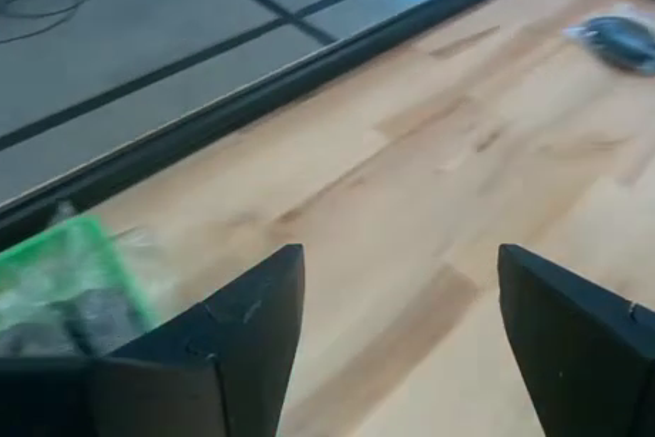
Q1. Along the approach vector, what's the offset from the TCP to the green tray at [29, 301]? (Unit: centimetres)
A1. ~9.1 cm

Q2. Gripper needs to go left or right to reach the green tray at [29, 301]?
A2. left

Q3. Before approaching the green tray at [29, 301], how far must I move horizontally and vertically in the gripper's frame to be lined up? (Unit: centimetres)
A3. left 17.3 cm, down 7.2 cm

